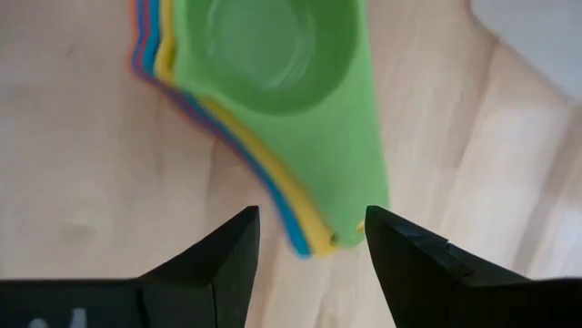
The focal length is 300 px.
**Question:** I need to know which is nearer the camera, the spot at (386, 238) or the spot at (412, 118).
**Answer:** spot at (386, 238)

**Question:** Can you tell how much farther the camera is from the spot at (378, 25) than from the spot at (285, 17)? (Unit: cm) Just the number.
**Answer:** 2.5

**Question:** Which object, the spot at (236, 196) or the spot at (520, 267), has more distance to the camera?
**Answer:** spot at (520, 267)

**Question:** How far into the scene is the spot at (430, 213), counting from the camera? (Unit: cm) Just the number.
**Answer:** 22.7

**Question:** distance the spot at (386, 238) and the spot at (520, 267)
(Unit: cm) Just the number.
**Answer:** 29.5

